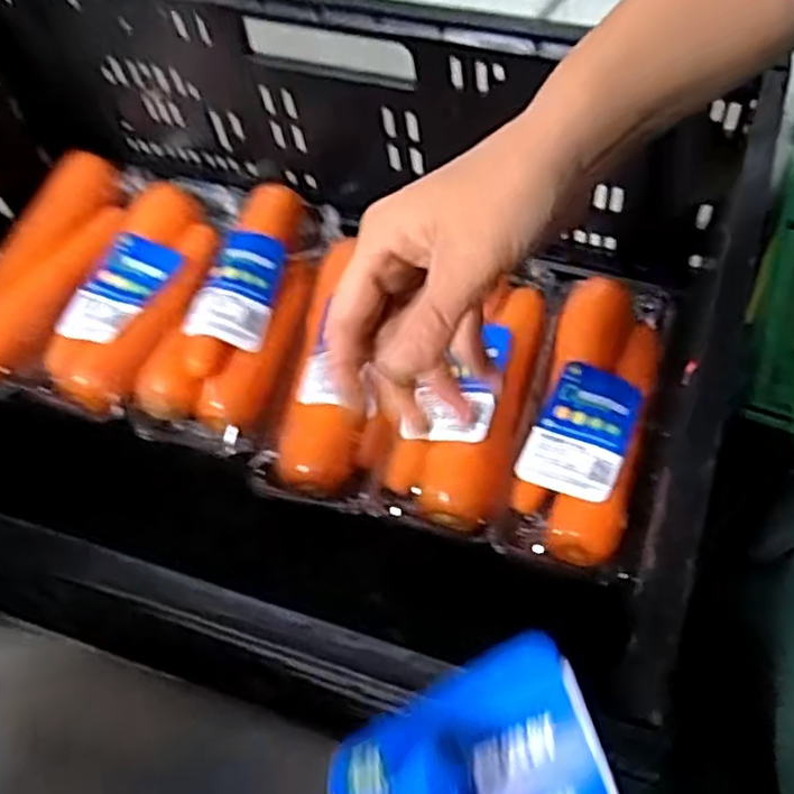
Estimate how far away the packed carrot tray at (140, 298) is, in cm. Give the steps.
Endpoints: (194, 196), (66, 400)
Actual span ~ 19.1 cm
Span in the image = sqrt((194 - 66)**2 + (400 - 196)**2) = 241 px
Focal length ~ 780 px
Depth = focal length * actual span / span in the image = 780 * 19.1 / 241 = 61.8 cm
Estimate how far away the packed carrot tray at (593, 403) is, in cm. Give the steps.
Endpoints: (617, 280), (557, 560)
Actual span ~ 20.1 cm
Span in the image = sqrt((617 - 557)**2 + (560 - 280)**2) = 286 px
Depth = focal length * actual span / span in the image = 780 * 20.1 / 286 = 54.8 cm
